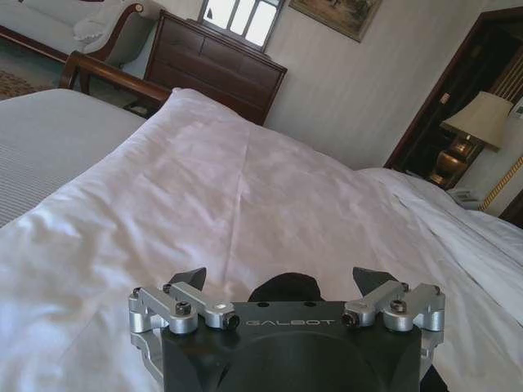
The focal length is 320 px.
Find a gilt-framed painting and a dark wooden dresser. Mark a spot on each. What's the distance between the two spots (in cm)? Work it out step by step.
Gilt-framed painting: at (349, 16), depth ≈ 305.6 cm
Dark wooden dresser: at (191, 57), depth ≈ 273.6 cm
Difference across the image ≈ 153.1 cm
Depth difference = 305.6 - 273.6 = 32.0 cm
Straight-line distance = √(difference across the image² + depth difference²) = √(153.1² + 32.0²) = 156.4 cm
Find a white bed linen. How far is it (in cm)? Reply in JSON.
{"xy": [206, 188], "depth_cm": 72.0}
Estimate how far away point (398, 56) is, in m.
3.229
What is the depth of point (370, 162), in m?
3.718
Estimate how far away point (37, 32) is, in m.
2.386
